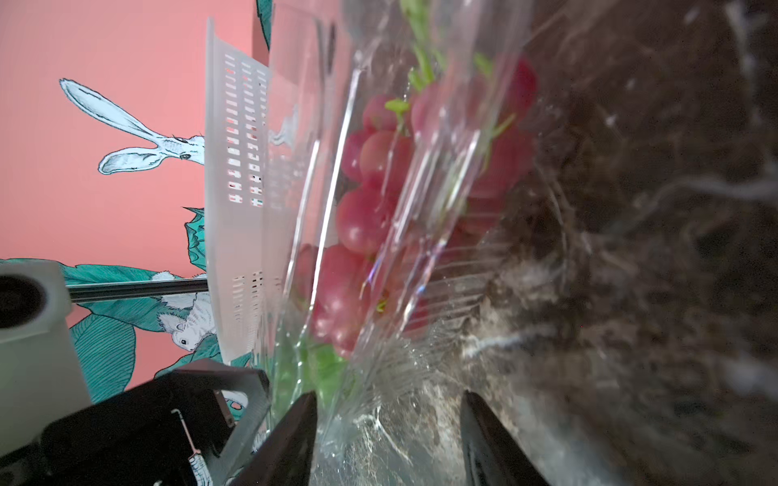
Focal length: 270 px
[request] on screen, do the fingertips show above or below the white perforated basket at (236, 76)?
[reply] Below
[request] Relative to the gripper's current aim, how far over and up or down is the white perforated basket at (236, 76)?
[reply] Left 0.14 m; up 0.11 m
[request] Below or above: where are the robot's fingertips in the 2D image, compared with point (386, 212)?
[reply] Below
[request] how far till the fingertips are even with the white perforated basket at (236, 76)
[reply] 0.22 m
